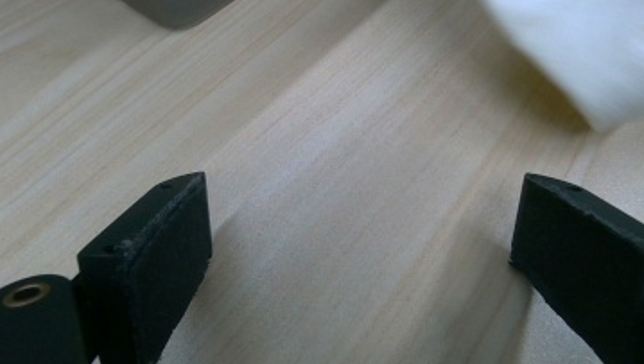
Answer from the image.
Q1. hey which is further back, pixel (610,329) or the held sock at (596,29)
A1. I think the held sock at (596,29).

Q2. hey which is further back, pixel (320,282) or pixel (262,106)
A2. I think pixel (262,106).

Q3. hey which is further back, pixel (323,357) or pixel (307,174)
A3. I think pixel (307,174).

